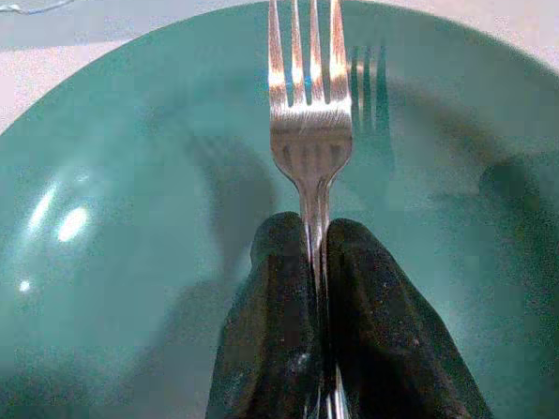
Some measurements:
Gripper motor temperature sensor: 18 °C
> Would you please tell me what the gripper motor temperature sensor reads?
The gripper motor temperature sensor reads 18 °C.
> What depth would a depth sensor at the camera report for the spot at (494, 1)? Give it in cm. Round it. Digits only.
16
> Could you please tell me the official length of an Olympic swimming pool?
An Olympic swimming pool is 50 metres long.
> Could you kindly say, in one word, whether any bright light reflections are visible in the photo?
Yes
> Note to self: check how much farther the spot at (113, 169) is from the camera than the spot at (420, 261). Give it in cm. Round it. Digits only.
3
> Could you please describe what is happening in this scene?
Two dark gripper fingers are holding a silver fork by its handle, with the tines pointing away. Beneath it is a large green plate resting on a pale surface.
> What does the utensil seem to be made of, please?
Shiny metal
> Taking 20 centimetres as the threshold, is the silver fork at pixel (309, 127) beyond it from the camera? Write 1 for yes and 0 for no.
0
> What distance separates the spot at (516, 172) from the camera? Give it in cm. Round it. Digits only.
11
